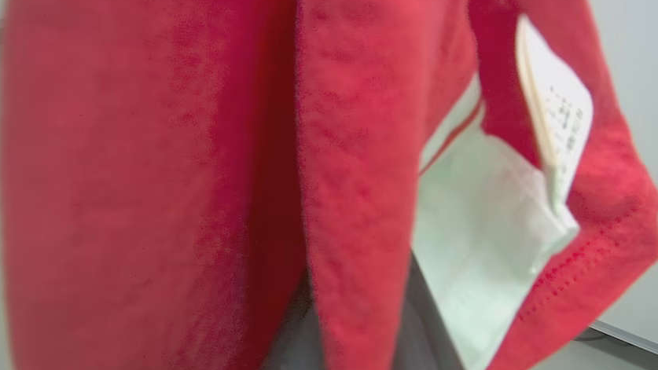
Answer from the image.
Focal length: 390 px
what's the real distance point (571, 361) to point (626, 357)
Answer in centimetres.
Approximately 10.2 cm.

What depth does the camera see point (571, 361) at? Answer in centimetres.
Approximately 57.2 cm.

How distant is point (615, 34) from point (604, 358)? Answer in centimetres.
Approximately 51.0 cm.

Give me the range from the camera to point (604, 358). Answer in centimetres.
Approximately 57.6 cm.

